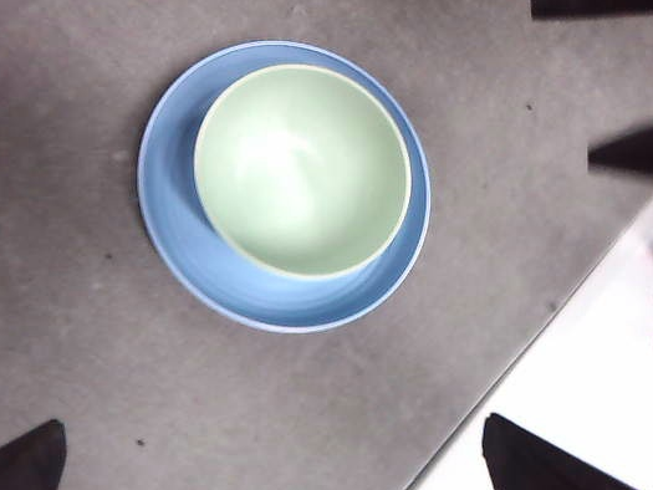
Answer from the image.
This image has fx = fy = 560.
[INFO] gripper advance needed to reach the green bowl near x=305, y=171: 30cm
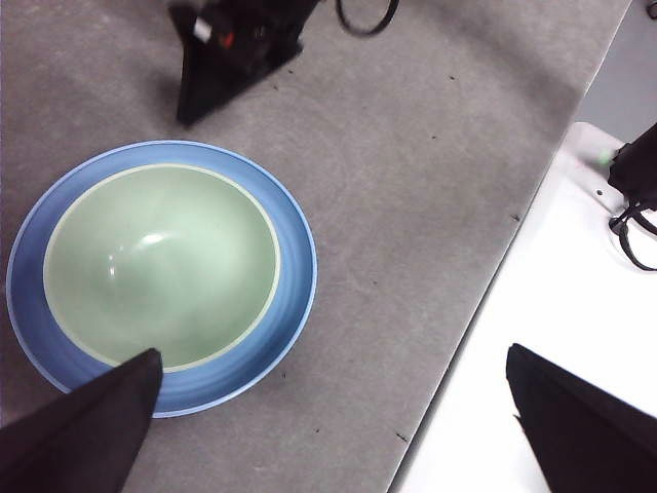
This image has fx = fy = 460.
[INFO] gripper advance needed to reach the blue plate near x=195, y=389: 15cm
